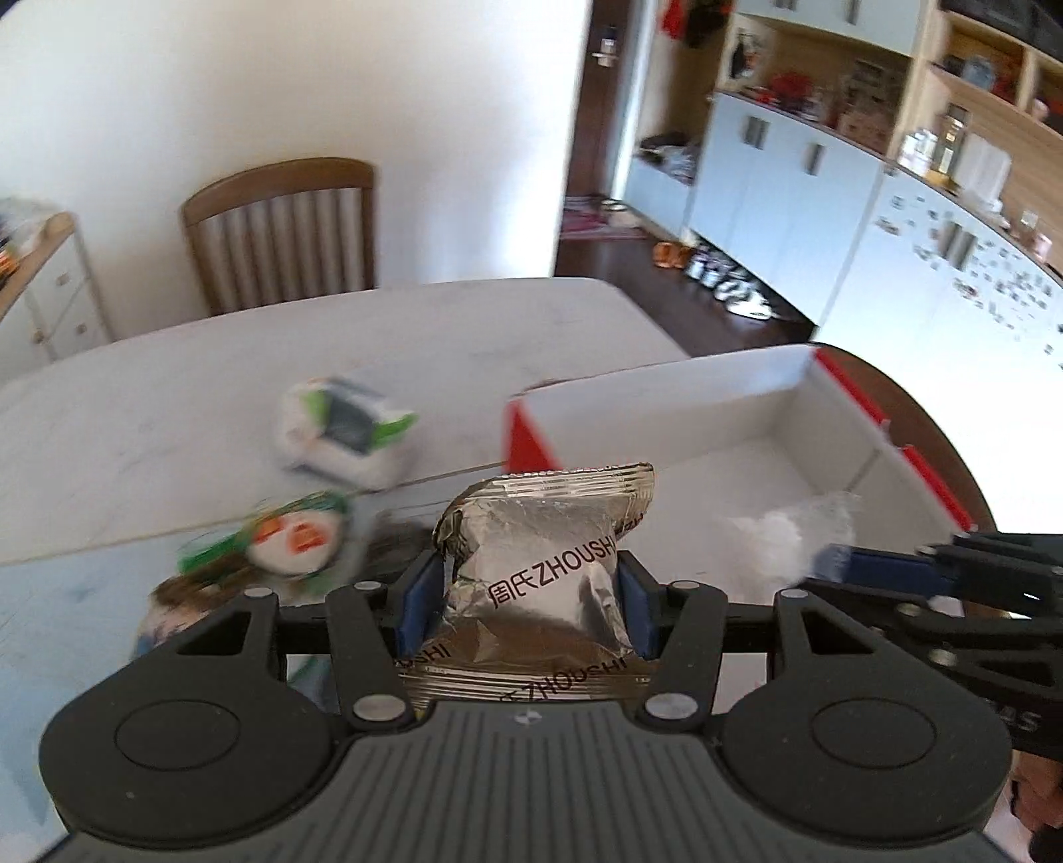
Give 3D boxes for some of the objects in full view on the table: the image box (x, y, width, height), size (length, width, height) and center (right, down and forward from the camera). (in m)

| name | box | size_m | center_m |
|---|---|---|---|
| white green snack package | [277, 377, 140, 114] | [0.105, 0.051, 0.061] | [-0.140, 0.002, 0.352] |

